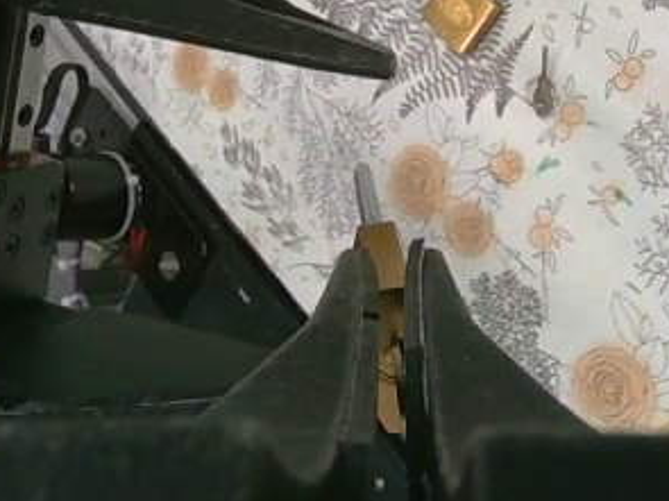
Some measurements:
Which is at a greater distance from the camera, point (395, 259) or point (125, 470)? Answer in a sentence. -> I think point (395, 259).
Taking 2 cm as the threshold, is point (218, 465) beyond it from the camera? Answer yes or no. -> yes
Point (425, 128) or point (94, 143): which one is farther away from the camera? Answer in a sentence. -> It's point (94, 143).
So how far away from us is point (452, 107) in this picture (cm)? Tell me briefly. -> Close to 45.7 cm.
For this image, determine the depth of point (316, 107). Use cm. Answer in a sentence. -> The camera is 52.6 cm from point (316, 107).
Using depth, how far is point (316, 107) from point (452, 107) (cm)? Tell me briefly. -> Estimated: 10.1 cm.
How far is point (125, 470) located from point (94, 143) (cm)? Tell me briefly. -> Roughly 67.7 cm.
